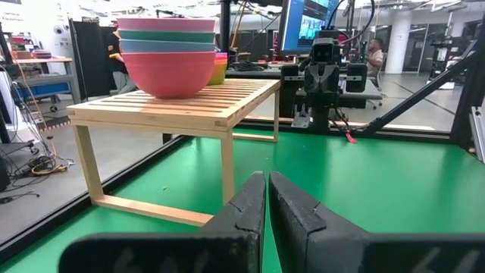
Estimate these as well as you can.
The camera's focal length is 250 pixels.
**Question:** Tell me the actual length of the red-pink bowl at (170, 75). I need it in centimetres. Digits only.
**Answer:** 12.2

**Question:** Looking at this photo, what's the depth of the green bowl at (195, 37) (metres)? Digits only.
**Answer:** 0.345

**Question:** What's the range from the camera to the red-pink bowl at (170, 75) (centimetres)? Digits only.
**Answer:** 35.1

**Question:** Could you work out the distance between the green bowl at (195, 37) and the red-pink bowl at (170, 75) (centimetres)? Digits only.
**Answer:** 6.4

